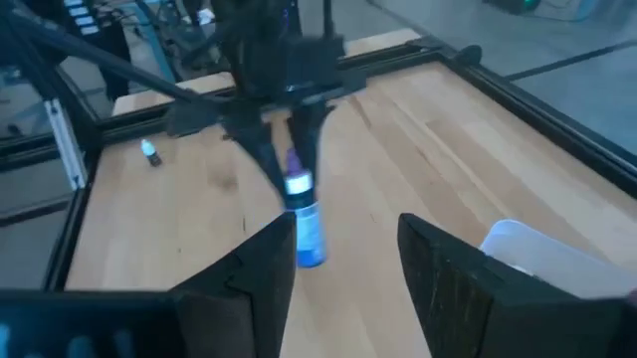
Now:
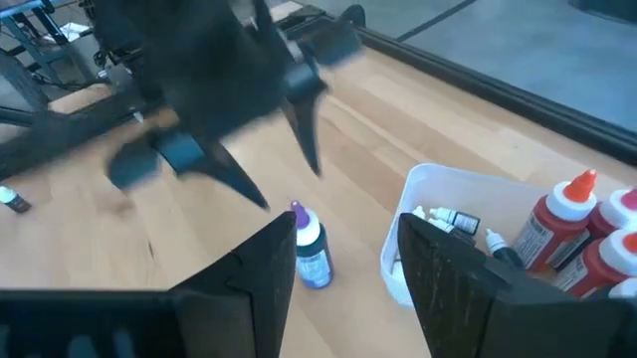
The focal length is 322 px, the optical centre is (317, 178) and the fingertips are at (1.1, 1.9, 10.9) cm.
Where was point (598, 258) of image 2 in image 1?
out of view
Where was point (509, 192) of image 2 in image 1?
[596, 272]
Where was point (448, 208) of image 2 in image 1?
[525, 268]
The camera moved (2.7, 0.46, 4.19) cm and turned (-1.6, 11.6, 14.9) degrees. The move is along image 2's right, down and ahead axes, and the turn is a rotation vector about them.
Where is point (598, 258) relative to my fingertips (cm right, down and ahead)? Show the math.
Same point in image 1: out of view, so can't triangulate
Depth by eye ≈ 22.2 cm
Right of the camera ≈ 19.7 cm
Down from the camera ≈ 5.6 cm
From the fingertips = (right, down, depth) − fingertips = (19.7, 5.6, 22.2) − (1.1, 1.9, 10.9) = (18.6, 3.7, 11.3) cm
Between the fingers? no
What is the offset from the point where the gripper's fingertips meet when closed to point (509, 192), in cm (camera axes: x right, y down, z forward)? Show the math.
Same point in image 1: (596, 272)
Lens distortion: small
Without the rotation = (596, 272) rotated by (1.6, -11.6, -14.9) degrees = (508, 194)
Parallax in y = 194 − 192 = 2 px, too small to triangulate
Depth by eye ≈ 29.5 cm
Right of the camera = (x − centre x) × depth ÷ focal length = (509 − 317) × 29.5 ÷ 322 = 17.6 cm
Down from the camera = (y − centre y) × depth ÷ focal length = (192 − 178) × 29.5 ÷ 322 = 1.3 cm
From the fingertips = (right, down, depth) − fingertips = (17.6, 1.3, 29.5) − (1.1, 1.9, 10.9) = (16.5, -0.6, 18.6) cm
Between the fingers? no
